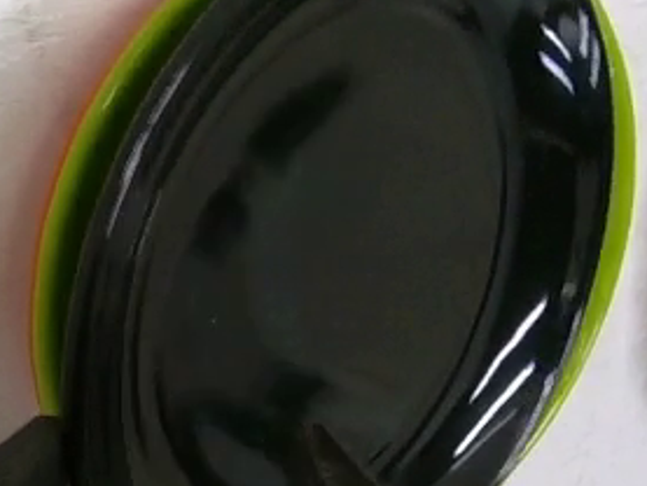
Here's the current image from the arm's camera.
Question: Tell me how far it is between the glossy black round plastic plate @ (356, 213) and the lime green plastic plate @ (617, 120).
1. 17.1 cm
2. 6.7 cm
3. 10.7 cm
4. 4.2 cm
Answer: 2.

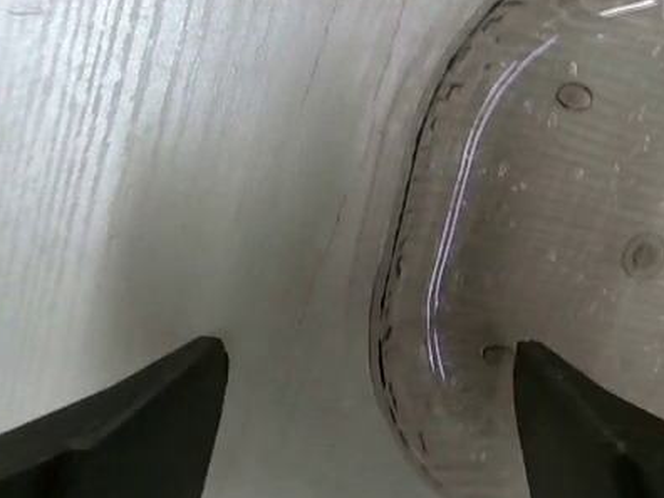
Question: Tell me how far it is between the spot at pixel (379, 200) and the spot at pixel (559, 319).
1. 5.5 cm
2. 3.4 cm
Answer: 1.

